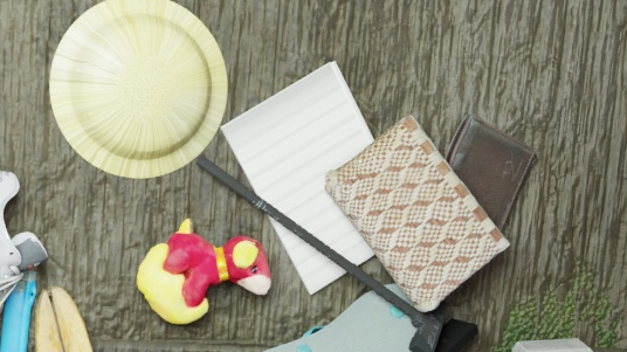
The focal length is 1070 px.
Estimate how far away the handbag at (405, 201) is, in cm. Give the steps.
Opposite edges: (364, 149), (465, 281)
Actual span ≈ 17.8 cm
Apparent span = √((465 - 364)² + (281 - 149)²) = 166 px
Depth = focal length · actual span / apparent span = 1070 · 17.8 / 166 = 114.7 cm
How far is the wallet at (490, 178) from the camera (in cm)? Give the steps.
Opposite edges: (448, 150), (519, 192)
Actual span ≈ 9.3 cm
Apparent span = √((519 - 448)² + (192 - 150)²) = 82 px
Depth = focal length · actual span / apparent span = 1070 · 9.3 / 82 = 121.4 cm
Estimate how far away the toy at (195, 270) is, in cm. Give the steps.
Opposite edges: (136, 272), (270, 272)
Actual span ≈ 14.0 cm
Apparent span = 270 - 136 = 134 px
Depth = focal length · actual span / apparent span = 1070 · 14.0 / 134 = 111.8 cm
